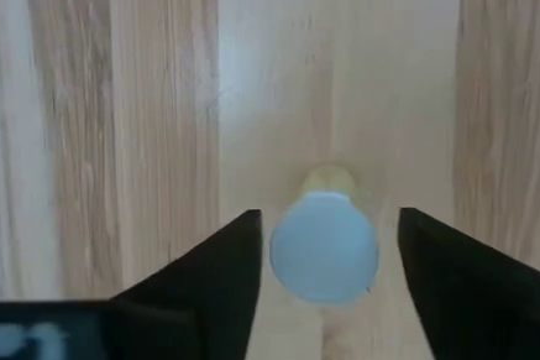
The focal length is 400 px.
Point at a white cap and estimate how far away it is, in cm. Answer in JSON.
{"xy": [325, 249], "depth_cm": 9.8}
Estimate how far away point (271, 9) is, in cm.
15.8
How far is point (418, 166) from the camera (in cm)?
16.3
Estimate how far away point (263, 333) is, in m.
0.185
